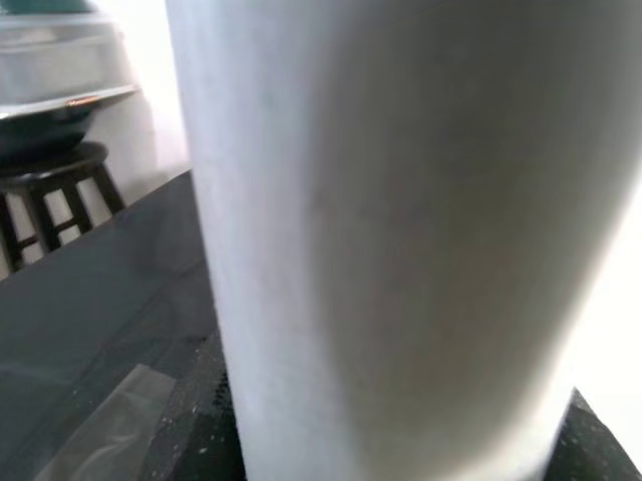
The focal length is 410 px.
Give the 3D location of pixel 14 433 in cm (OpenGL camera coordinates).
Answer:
(-18.6, -11.9, -24.4)

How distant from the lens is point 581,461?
0.205 ft

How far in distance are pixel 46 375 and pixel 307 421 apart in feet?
0.973

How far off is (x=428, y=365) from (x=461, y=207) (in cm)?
2.4

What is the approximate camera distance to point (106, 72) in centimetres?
85.8

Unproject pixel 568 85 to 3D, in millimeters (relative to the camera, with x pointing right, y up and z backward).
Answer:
(27, 17, -44)

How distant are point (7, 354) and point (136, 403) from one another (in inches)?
4.91

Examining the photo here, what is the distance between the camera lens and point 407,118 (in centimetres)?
4.5

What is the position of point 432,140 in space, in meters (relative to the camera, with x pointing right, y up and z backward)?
(0.013, 0.011, -0.046)

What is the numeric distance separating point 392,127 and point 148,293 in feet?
1.177

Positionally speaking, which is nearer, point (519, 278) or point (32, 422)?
point (519, 278)

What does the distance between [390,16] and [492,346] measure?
0.149 feet

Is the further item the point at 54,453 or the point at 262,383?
the point at 54,453

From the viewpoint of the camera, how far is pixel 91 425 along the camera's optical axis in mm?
246

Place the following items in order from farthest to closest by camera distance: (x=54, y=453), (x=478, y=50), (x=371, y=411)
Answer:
1. (x=54, y=453)
2. (x=371, y=411)
3. (x=478, y=50)

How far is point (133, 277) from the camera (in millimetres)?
381

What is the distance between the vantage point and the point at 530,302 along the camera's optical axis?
5.6 centimetres

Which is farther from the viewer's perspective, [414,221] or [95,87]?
[95,87]

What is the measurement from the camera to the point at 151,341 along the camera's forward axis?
1.008 feet

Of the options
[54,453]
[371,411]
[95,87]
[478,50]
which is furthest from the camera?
[95,87]

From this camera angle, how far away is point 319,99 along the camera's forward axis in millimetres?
46

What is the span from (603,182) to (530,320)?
2.1 centimetres

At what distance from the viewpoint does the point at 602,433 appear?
0.216 ft
